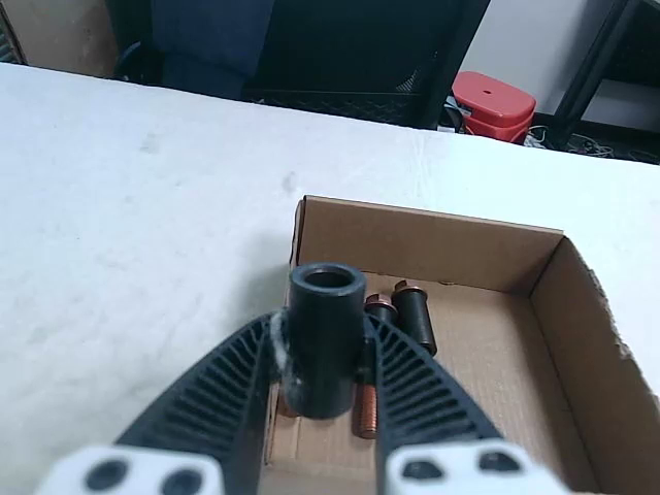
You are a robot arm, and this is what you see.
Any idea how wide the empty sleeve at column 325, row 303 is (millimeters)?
The empty sleeve at column 325, row 303: about 19 millimeters.
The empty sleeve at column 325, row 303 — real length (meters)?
It's 0.041 meters long.
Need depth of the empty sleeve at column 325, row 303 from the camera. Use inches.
Looks like 4.4 inches.
